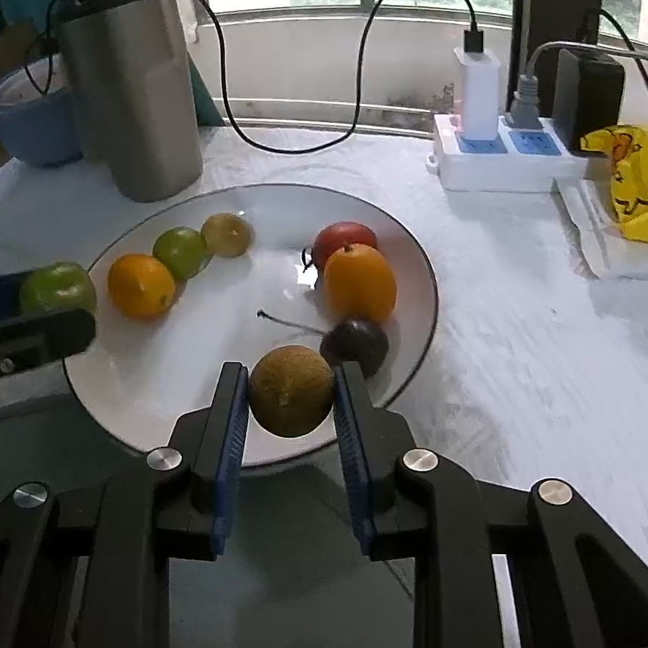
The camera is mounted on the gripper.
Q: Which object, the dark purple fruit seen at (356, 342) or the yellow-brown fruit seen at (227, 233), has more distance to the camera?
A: I think the yellow-brown fruit.
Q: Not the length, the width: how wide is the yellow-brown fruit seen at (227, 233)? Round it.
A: That'd be about 1 in.
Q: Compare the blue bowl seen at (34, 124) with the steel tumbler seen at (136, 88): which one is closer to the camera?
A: the steel tumbler
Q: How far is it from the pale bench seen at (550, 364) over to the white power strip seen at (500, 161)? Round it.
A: Roughly 6 in.
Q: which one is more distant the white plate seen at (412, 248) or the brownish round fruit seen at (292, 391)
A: The white plate is further away.
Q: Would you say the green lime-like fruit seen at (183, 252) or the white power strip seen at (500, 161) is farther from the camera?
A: The white power strip is further away.
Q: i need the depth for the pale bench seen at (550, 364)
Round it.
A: 7 in, roughly.
